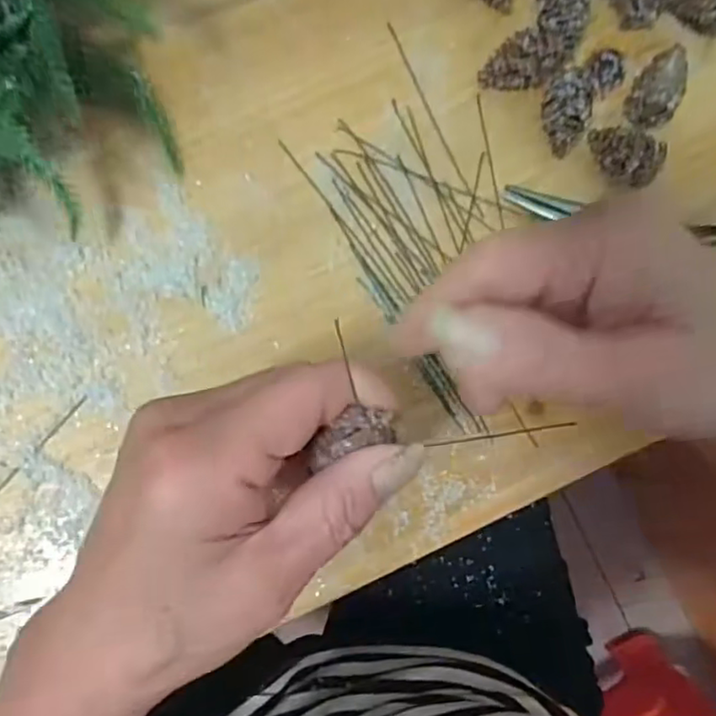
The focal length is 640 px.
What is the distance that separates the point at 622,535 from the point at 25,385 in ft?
3.13

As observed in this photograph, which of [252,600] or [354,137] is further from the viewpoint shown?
[354,137]

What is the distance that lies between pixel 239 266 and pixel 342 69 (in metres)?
0.10

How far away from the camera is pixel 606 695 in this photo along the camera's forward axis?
2.697ft

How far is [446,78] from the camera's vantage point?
31.5 cm

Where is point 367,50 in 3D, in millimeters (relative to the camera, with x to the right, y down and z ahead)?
(6, -140, 314)

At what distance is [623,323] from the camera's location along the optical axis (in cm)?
17.8

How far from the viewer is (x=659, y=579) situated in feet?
3.18

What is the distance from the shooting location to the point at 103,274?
0.963 feet

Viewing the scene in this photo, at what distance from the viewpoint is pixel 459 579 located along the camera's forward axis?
1.341 ft

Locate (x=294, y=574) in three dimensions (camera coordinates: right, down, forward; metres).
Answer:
(-0.017, 0.061, 0.173)

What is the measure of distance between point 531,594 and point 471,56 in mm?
325

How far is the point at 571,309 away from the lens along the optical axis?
0.18 m

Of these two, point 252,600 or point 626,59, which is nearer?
point 252,600

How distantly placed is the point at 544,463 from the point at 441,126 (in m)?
0.17

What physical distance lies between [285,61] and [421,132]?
70 millimetres

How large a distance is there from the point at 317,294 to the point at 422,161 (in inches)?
3.13

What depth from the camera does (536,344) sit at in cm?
17.6

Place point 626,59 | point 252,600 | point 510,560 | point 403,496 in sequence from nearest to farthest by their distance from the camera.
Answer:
point 252,600 → point 403,496 → point 626,59 → point 510,560

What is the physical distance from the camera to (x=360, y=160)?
0.31 meters

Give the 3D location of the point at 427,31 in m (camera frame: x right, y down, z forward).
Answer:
(0.034, -0.151, 0.318)

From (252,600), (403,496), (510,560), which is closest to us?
(252,600)

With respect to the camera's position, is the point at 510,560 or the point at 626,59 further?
the point at 510,560
